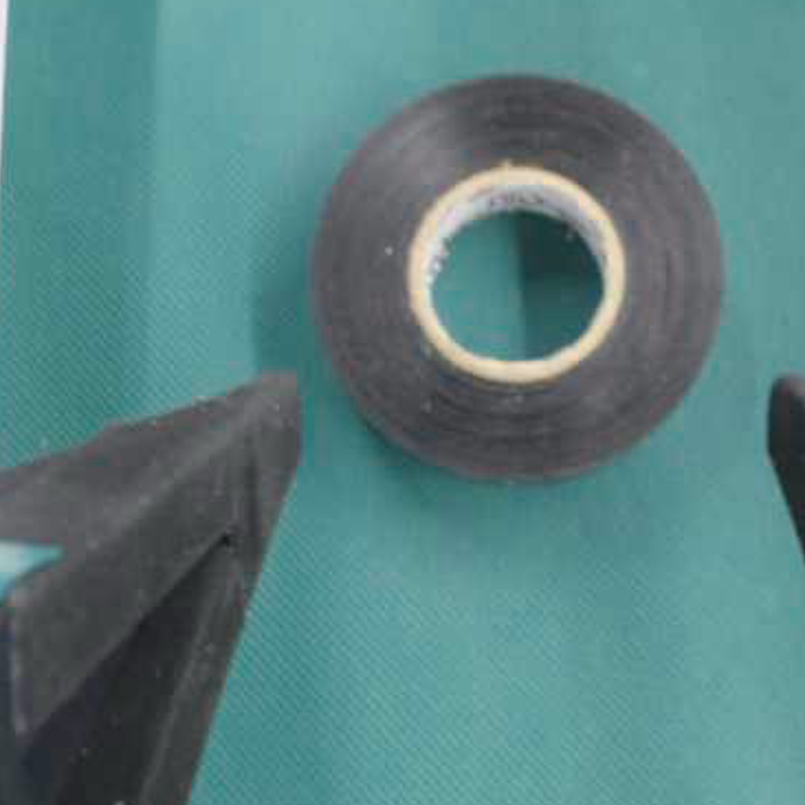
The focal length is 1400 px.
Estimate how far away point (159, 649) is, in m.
0.136
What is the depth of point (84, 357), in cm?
25.2
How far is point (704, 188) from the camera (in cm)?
25.6
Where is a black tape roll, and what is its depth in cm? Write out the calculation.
Location: (491, 146)
Endpoints: (315, 278), (722, 278)
Apparent size = 722 - 315 = 407 px
Physical size ≈ 6.9 cm
Depth = focal length × physical size / apparent size = 1400 × 6.9 / 407 = 23.7 cm
